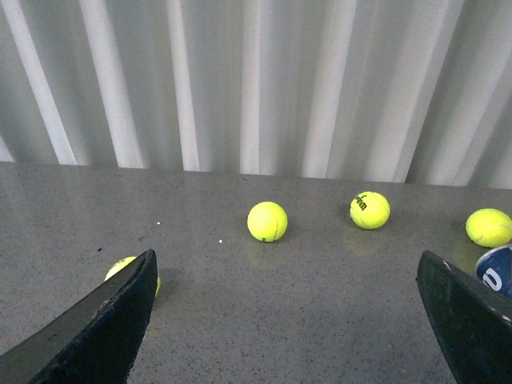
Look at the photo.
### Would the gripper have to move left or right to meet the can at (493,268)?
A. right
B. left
A

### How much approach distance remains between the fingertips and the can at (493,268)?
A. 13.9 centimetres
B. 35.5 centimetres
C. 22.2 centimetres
C

